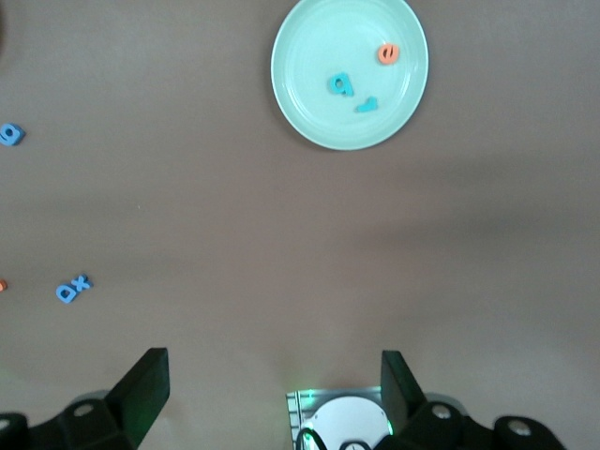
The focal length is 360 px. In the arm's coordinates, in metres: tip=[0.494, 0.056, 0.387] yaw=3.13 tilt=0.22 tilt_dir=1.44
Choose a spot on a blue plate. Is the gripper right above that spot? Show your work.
Blue plate: at (328, 37)
Spot straight below the gripper: (299, 179)
Gap right in the image ~ 0.040 m
Gap up in the image ~ 0.186 m
Image right, in the arm's axes = (cos(yaw), sin(yaw)) = (cos(3.13), sin(3.13)) = (-1.000, 0.012)
Image up, in the arm's axes = (-sin(yaw), cos(yaw)) = (-0.012, -1.000)
Move = gap right * image right + gap up * image up = 0.040 * (-1.000, 0.012) + 0.186 * (-0.012, -1.000) = (-0.042, -0.186) m
Goal = tip + move = (0.494, 0.056) + (-0.042, -0.186) = (0.452, -0.130) m
Length of the move = sqrt((-0.042)**2 + (-0.186)**2) = 0.191 m
Lined up (within 0.02 m)? 0.191 >= 0.02, so no
